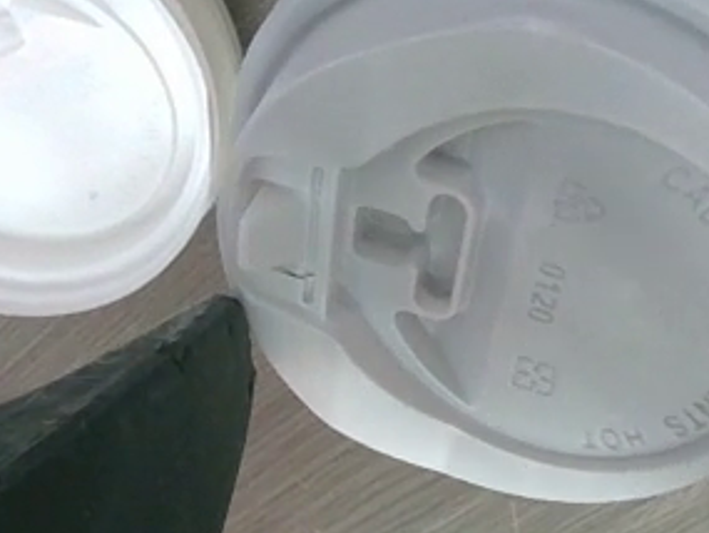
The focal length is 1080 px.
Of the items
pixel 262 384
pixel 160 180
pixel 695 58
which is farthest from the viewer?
pixel 262 384

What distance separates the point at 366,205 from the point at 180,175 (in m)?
0.10

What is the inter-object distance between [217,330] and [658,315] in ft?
0.19

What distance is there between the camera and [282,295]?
145 mm

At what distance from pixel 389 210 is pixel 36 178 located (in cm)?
12.9

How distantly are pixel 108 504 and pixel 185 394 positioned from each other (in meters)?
0.02

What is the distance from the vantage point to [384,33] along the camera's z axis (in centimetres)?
12.2

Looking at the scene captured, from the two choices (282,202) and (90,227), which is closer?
(282,202)

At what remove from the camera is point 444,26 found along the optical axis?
0.12 m

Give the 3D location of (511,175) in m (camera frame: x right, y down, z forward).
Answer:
(0.019, -0.011, 0.129)

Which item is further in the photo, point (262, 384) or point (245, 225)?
point (262, 384)

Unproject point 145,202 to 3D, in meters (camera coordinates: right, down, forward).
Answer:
(-0.042, -0.014, 0.238)

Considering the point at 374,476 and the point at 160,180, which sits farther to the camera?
the point at 374,476

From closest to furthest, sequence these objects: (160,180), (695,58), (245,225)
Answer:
(695,58), (245,225), (160,180)

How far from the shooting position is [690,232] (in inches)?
5.02

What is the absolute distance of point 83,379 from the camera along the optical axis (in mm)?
122

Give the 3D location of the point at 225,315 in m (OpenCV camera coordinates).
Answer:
(-0.016, 0.006, 0.148)

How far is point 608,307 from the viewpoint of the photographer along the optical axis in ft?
0.45

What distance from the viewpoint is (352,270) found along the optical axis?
14.3cm

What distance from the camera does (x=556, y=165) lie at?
12.6 cm

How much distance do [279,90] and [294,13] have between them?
10 millimetres

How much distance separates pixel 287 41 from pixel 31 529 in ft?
0.21

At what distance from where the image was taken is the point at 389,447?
15.8 cm
